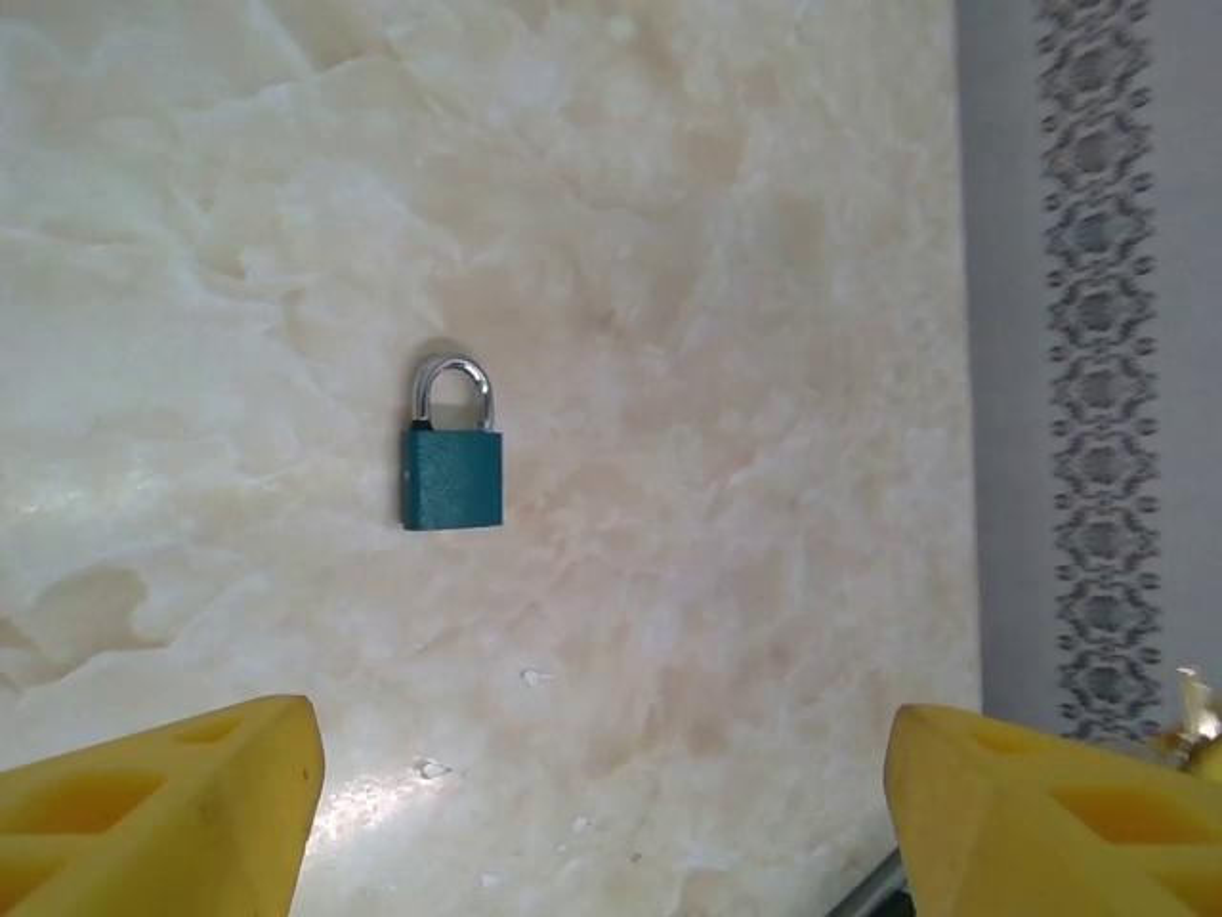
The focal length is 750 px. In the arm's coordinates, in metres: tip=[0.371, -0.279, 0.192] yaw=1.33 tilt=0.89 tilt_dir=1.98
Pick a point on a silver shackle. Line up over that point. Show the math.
Silver shackle: pixel (440, 363)
Spot straight below the gripper: (186, 595)
Offset right in the picture ~ 0.078 m
Offset up in the picture ~ 0.077 m
Picture right, in the arm's axes = (cos(yaw), sin(yaw)) = (cos(1.33), sin(1.33)) = (0.238, 0.971)
Picture up, in the arm's axes = (-sin(yaw), cos(yaw)) = (-0.971, 0.238)
Move = offset right * picture right + offset up * picture up = 0.078 * (0.238, 0.971) + 0.077 * (-0.971, 0.238) = (-0.056, 0.094) m
Goal = tip + move = (0.371, -0.279) + (-0.056, 0.094) = (0.315, -0.185) m
Length of the move = sqrt((-0.056)**2 + 0.094**2) = 0.109 m
Lined up already (within 0.02 m)? 0.109 >= 0.02, so no
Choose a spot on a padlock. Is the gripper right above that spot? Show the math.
Padlock: pixel (447, 467)
Spot straight below the gripper: (186, 595)
Offset right in the picture ~ 0.078 m
Offset up in the picture ~ 0.040 m
Picture right, in the arm's axes = (cos(yaw), sin(yaw)) = (cos(1.33), sin(1.33)) = (0.238, 0.971)
Picture up, in the arm's axes = (-sin(yaw), cos(yaw)) = (-0.971, 0.238)
Move = offset right * picture right + offset up * picture up = 0.078 * (0.238, 0.971) + 0.040 * (-0.971, 0.238) = (-0.020, 0.085) m
Goal = tip + move = (0.371, -0.279) + (-0.020, 0.085) = (0.351, -0.194) m
Length of the move = sqrt((-0.020)**2 + 0.085**2) = 0.087 m
Lined up (within 0.02 m)? 0.087 >= 0.02, so no
